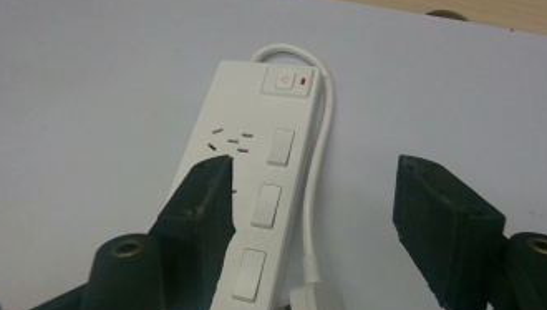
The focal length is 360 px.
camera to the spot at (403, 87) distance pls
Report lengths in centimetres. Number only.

28.8

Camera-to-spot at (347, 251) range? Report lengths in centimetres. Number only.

23.2

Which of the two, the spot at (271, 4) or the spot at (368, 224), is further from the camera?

spot at (271, 4)

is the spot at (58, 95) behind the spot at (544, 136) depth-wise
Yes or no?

Yes.

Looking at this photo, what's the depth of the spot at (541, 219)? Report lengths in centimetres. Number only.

22.3

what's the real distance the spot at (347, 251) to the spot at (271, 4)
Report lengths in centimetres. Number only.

25.6

